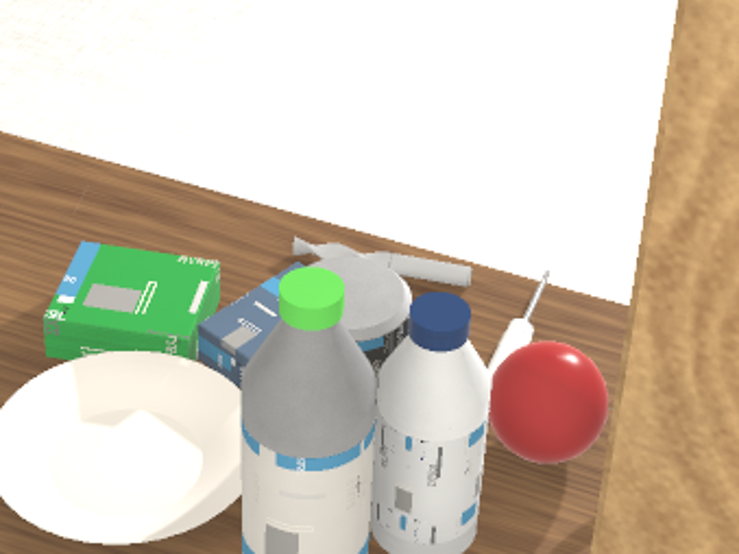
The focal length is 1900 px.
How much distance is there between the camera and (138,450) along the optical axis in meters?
1.043

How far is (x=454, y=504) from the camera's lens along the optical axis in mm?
969

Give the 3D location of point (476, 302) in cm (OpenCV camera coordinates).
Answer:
(6.5, 1.5, 115.8)

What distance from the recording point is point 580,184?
8.207 feet

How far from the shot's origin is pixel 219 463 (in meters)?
1.030

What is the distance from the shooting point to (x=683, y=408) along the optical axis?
40.3 cm

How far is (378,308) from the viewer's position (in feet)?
3.153

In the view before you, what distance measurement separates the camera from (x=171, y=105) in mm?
2607

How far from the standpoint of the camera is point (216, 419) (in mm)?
1054

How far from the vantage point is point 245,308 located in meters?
1.102
